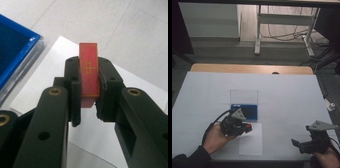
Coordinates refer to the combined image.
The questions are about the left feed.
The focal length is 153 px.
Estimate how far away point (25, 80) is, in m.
0.163
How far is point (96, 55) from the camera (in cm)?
10.4
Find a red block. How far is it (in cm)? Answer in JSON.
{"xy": [89, 73], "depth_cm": 10.0}
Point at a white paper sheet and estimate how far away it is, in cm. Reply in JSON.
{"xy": [50, 66], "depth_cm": 17.2}
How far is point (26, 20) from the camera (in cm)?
18.8
